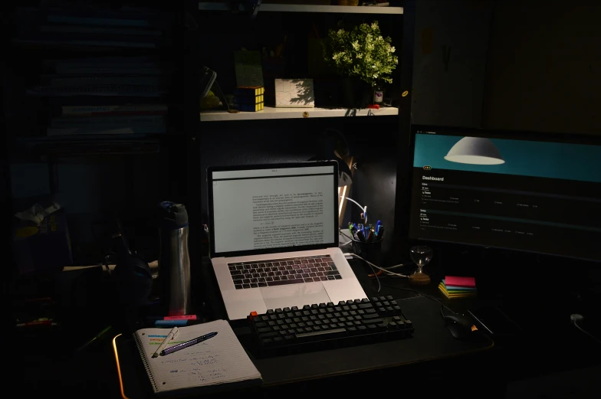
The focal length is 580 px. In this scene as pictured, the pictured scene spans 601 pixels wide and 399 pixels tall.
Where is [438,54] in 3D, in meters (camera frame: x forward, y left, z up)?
(2.24, -0.53, 0.56)

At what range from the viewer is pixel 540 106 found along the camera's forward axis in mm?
2020

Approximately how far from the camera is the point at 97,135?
5.23 feet

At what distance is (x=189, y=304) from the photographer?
5.26 feet

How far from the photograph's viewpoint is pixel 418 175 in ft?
5.97

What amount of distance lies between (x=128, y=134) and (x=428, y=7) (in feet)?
4.05

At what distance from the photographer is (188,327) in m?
1.49

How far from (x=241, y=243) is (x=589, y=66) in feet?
4.04

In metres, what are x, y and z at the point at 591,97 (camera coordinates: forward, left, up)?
(1.85, -0.92, 0.32)

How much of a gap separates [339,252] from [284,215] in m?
0.22

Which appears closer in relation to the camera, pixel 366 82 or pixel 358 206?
pixel 366 82

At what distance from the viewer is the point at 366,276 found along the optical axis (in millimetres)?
1828

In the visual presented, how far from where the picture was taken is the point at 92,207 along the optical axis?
1889 mm

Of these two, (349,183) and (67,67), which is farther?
(349,183)

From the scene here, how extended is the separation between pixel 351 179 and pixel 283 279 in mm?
508

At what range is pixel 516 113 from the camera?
2.12m

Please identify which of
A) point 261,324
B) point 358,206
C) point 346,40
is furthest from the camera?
point 358,206

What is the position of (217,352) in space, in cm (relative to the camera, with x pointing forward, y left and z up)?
(138, 20, -36)

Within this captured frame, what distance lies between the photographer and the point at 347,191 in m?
2.08

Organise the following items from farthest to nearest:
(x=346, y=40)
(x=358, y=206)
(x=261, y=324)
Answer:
1. (x=358, y=206)
2. (x=346, y=40)
3. (x=261, y=324)

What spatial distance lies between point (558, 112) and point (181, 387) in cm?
150

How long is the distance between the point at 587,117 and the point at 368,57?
0.74 metres

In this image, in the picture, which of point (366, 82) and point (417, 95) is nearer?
point (366, 82)
